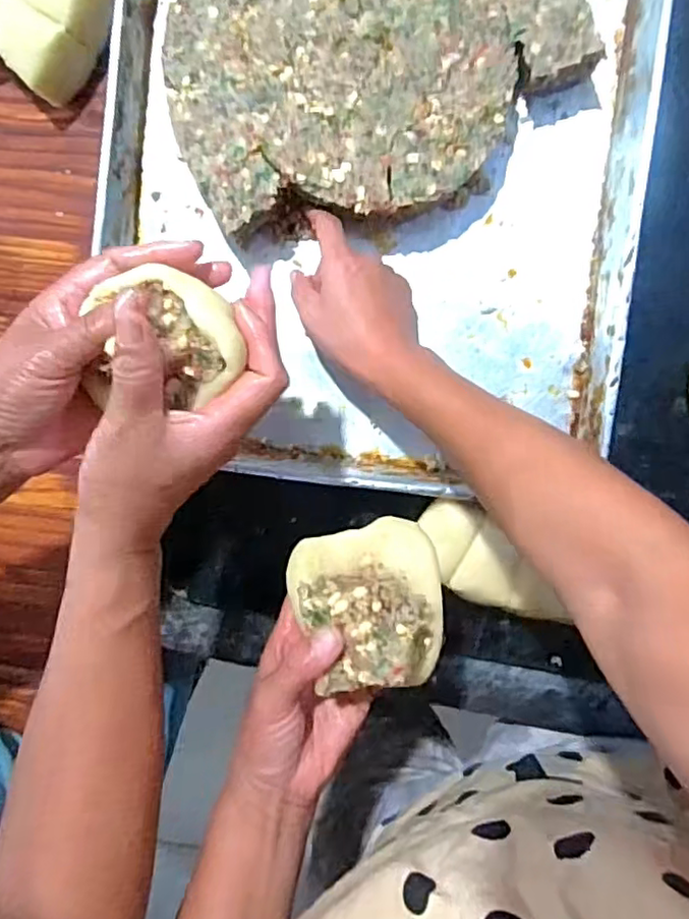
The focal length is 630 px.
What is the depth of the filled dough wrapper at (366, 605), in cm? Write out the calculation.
Edge pixels: (379, 518), (379, 689)
Real size ≈ 10.4 cm
Size in pixels = 689 − 518 = 171 px
Depth = focal length × real size ÷ size in pixels = 630 × 10.4 ÷ 171 = 38.3 cm
